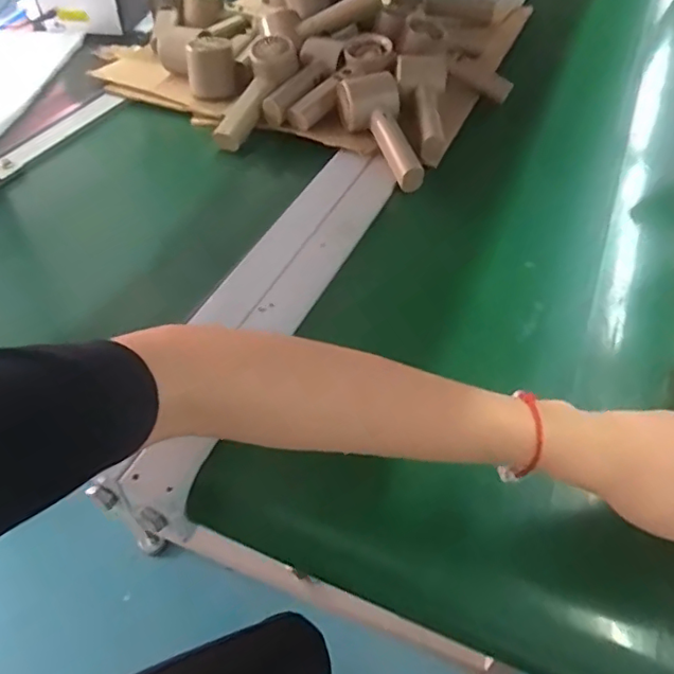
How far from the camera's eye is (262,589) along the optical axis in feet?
3.306

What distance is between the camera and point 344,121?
664 millimetres

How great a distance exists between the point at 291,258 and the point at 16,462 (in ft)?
1.047

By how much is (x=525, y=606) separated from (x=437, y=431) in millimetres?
132

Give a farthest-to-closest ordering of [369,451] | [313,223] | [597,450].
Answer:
1. [313,223]
2. [369,451]
3. [597,450]

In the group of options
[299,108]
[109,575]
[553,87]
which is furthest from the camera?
[109,575]

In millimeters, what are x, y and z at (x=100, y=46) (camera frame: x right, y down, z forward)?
(-331, -406, 830)

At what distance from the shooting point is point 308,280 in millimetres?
522

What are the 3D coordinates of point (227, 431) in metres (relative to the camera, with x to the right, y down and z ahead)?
(-0.058, 0.050, 0.313)

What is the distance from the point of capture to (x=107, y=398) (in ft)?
0.910

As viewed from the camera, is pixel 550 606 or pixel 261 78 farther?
pixel 261 78

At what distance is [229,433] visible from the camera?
1.033ft

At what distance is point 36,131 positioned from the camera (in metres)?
0.683

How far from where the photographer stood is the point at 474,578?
36.1cm

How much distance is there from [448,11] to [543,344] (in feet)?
2.126

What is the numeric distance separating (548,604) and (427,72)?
1.874 feet

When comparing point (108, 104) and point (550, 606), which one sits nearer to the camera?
point (550, 606)

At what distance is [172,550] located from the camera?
1.050 metres

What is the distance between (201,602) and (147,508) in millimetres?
716

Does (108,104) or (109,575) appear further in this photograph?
(109,575)

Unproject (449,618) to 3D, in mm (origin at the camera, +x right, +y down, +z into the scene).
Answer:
(67, 168, 355)

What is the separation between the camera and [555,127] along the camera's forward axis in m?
0.728

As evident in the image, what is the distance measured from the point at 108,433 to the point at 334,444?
0.377 feet
